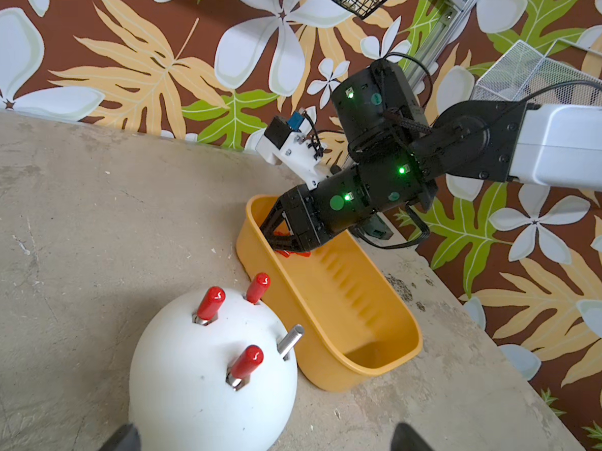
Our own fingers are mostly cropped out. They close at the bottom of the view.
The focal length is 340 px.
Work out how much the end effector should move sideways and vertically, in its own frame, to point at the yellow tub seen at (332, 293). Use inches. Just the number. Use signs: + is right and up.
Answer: [3.5, -7.0]
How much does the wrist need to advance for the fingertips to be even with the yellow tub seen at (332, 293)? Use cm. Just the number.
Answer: 34.3
